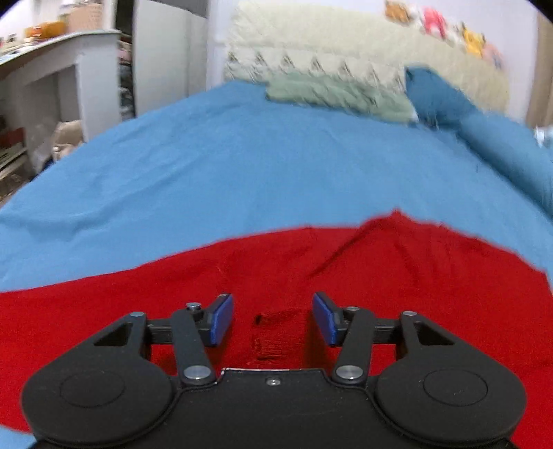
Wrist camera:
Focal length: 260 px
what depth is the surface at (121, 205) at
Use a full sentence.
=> From the viewpoint of this photo, the surface at (121, 205) is 10.7in away.
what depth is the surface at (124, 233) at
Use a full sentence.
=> From the viewpoint of this photo, the surface at (124, 233) is 9.4in away.
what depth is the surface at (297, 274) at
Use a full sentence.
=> From the viewpoint of this photo, the surface at (297, 274) is 8.7in away.
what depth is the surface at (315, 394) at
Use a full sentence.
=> From the viewpoint of this photo, the surface at (315, 394) is 2.1in away.
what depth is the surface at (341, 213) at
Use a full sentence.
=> From the viewpoint of this photo, the surface at (341, 213) is 12.3in away.
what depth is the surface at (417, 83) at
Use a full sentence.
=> From the viewpoint of this photo, the surface at (417, 83) is 41.6in away.
